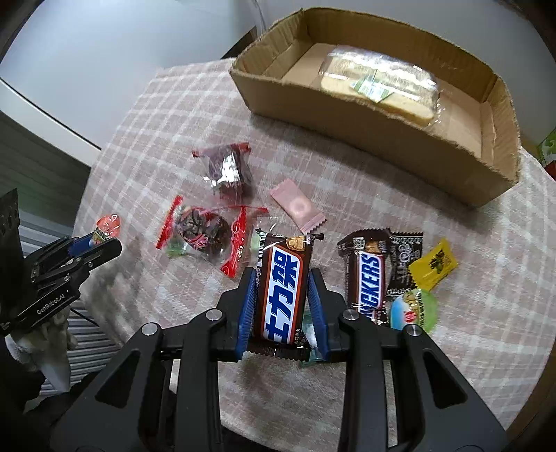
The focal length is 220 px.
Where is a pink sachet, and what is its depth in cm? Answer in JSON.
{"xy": [299, 209], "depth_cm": 17.0}
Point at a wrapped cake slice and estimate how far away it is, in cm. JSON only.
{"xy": [379, 87], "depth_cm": 14.2}
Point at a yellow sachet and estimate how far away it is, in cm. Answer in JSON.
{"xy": [433, 264], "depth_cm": 12.6}
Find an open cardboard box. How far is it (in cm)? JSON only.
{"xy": [348, 115], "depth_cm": 13.4}
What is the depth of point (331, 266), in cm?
15.7
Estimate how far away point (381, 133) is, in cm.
13.2
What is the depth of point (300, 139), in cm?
19.2
